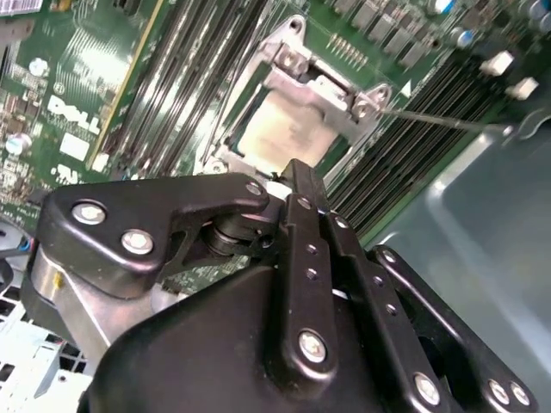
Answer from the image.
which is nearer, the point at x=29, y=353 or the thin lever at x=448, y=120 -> thin lever at x=448, y=120
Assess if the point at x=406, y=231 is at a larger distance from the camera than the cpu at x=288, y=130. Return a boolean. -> true
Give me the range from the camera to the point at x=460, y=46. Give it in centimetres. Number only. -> 16.0
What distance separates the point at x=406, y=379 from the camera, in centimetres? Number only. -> 6.4
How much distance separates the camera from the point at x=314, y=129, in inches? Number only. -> 7.0
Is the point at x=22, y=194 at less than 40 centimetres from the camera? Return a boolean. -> true
